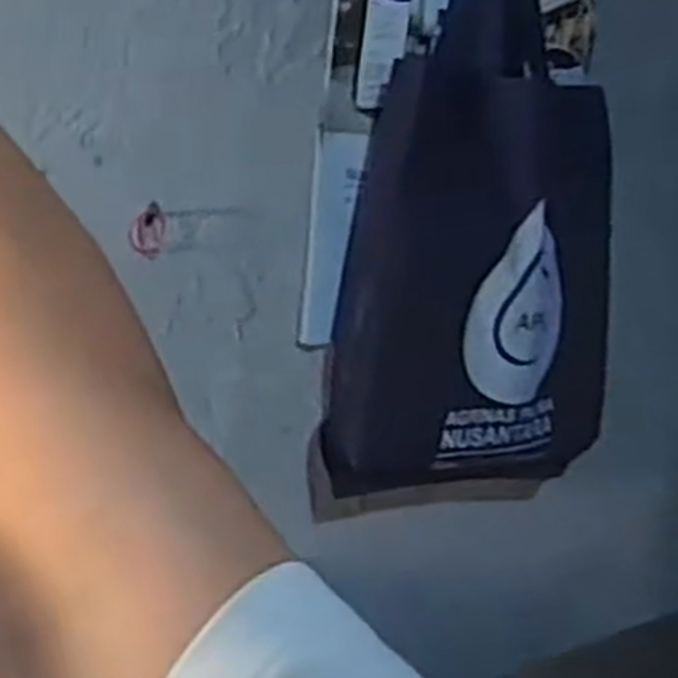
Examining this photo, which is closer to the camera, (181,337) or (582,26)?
(181,337)

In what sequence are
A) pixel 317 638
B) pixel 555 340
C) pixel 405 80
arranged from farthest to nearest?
pixel 555 340, pixel 405 80, pixel 317 638

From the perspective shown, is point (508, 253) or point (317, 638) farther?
point (508, 253)

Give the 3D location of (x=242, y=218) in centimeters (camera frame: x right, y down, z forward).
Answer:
(-8.4, -10.5, 92.9)

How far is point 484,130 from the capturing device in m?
0.92

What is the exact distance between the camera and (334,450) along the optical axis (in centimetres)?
99.6

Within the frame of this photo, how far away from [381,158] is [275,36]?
0.450 ft

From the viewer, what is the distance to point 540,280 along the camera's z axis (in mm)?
954

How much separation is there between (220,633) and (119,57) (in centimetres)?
65.4

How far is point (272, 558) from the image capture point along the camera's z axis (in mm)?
243

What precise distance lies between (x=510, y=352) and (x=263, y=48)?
336mm

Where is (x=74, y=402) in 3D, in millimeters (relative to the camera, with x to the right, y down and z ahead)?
(-60, 14, 240)

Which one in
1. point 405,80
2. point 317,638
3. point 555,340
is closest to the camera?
point 317,638

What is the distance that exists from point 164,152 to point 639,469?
850 millimetres

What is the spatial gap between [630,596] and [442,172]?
78.7 cm

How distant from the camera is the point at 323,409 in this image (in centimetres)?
98.9

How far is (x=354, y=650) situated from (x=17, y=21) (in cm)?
63.3

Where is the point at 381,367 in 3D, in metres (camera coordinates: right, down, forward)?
(0.035, 0.024, 0.962)

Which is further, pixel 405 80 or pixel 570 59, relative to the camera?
pixel 570 59

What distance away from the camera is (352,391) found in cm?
97.8

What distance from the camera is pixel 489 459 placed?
38.92 inches

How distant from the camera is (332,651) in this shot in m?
0.23

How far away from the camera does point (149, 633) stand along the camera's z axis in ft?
0.72
